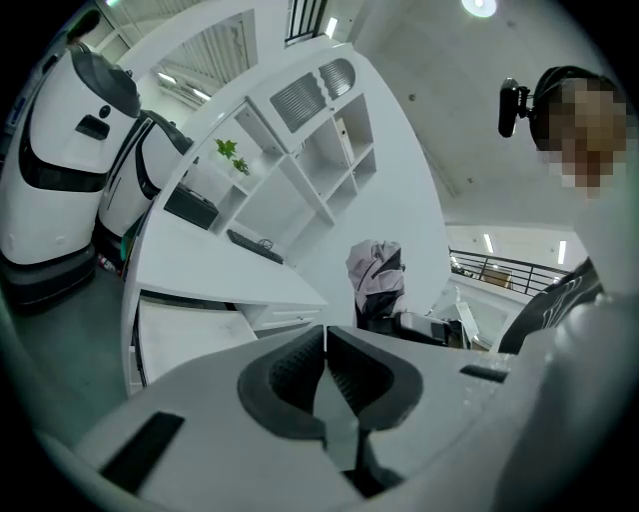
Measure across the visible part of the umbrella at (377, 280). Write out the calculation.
Real span ≈ 7.2 cm
Opposite edges: (353, 285), (404, 276)
Span in the image = √((404 − 353)² + (285 − 276)²) = 52 px
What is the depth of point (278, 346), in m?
0.072
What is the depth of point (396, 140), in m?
1.345
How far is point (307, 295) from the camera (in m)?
0.854
